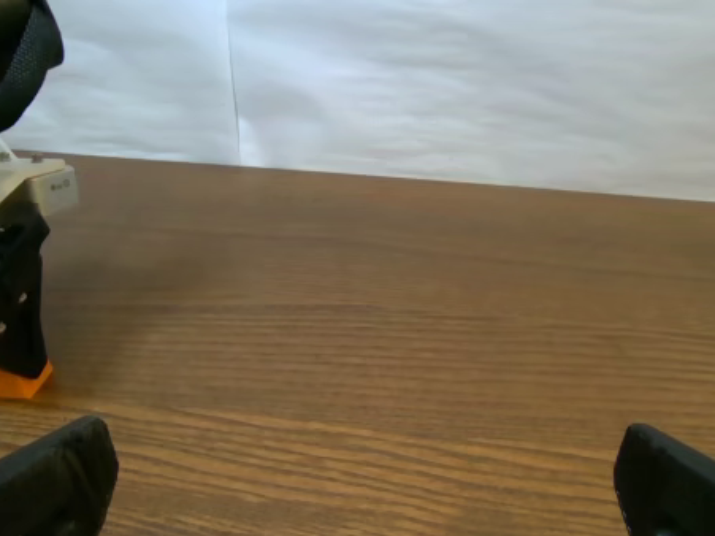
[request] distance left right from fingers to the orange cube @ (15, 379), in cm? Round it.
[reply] left by 21 centimeters
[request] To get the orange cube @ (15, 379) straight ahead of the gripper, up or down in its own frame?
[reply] down
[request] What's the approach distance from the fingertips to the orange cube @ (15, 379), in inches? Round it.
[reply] around 7 inches
